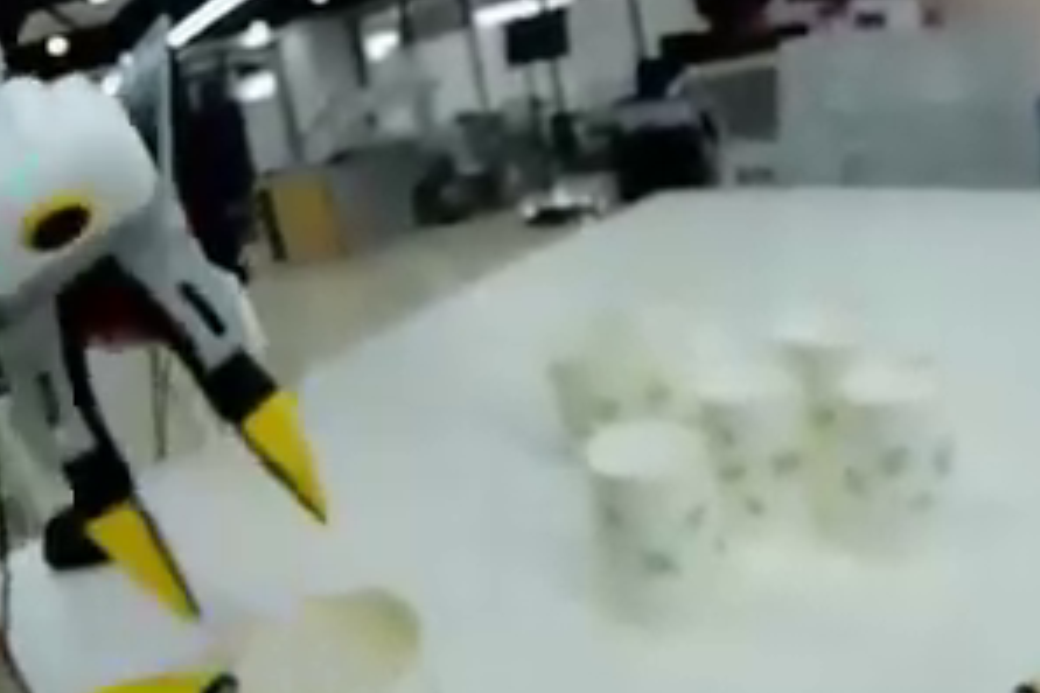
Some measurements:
the white paper cup seen at (x=660, y=533)_width: 2 inches
approx. length of the white paper cup seen at (x=660, y=533): 4 inches
